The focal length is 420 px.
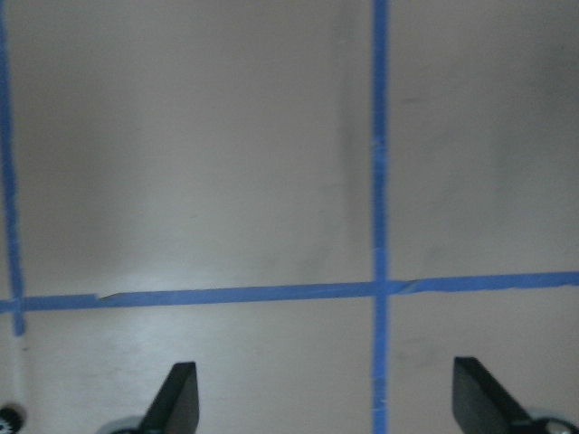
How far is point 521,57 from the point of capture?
0.867 ft

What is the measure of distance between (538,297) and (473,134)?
11.8 cm

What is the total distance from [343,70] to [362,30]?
2.7cm

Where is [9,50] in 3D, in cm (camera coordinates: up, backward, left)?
(10.8, -26.9, 18.2)

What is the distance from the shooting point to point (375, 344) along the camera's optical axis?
0.935 feet

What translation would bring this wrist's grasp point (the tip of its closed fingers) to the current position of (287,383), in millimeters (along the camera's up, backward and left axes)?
(-57, -129, 15)

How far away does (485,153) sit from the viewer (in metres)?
0.271

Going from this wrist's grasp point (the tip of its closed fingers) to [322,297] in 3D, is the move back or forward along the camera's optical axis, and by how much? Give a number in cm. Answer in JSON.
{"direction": "forward", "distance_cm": 12.2}

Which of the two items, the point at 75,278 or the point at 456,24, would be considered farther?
the point at 75,278

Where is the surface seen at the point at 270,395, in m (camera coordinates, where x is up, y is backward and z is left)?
(-0.123, -0.290, 0.015)

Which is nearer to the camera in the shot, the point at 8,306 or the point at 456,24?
the point at 456,24

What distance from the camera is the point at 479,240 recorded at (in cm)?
27.7

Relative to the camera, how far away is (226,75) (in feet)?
0.882

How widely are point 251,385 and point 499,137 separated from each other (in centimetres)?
23.3

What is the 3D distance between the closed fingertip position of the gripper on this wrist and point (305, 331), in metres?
0.126

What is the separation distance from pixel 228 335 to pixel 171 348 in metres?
0.040

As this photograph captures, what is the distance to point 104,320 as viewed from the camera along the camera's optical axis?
286 mm

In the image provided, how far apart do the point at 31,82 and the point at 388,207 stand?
246 mm

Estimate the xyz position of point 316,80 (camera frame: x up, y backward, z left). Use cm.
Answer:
(8.7, -26.8, -1.6)

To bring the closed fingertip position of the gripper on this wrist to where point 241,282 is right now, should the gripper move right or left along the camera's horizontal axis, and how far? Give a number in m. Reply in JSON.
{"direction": "left", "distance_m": 0.046}

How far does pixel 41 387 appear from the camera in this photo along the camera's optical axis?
292mm

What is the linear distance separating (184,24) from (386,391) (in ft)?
0.907

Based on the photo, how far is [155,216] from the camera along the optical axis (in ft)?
0.914

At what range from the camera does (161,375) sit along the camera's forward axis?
290mm
